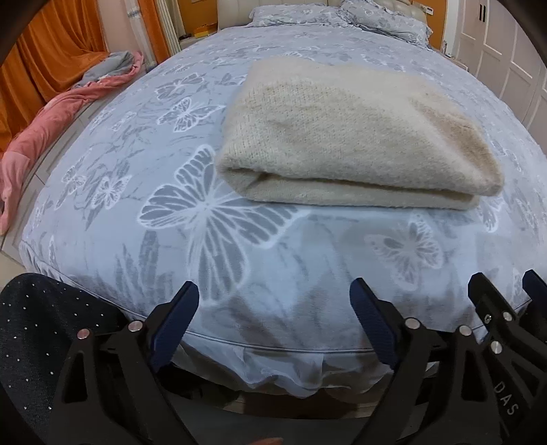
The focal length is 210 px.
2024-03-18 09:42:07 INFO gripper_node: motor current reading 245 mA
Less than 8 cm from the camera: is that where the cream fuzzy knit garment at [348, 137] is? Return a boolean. false
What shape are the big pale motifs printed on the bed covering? They are shaped like butterflies with spread wings.
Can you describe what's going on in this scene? A folded, cream-coloured fuzzy cloth item lies on a bed covered in a pale blue-grey patterned sheet. Black gripper parts reach in from the bottom of the view, with orange and pink fabric off to the left and pale panelled doors at the upper right.
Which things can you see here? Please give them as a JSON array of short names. ["bed", "patterned sheet", "folded cream cloth item", "black gripper fingers", "orange curtain", "pink fabric", "panelled doors", "black speckled fabric"]
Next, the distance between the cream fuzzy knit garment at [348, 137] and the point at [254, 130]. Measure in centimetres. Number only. 6.2
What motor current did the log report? The log reported a motor current of 245 mA.
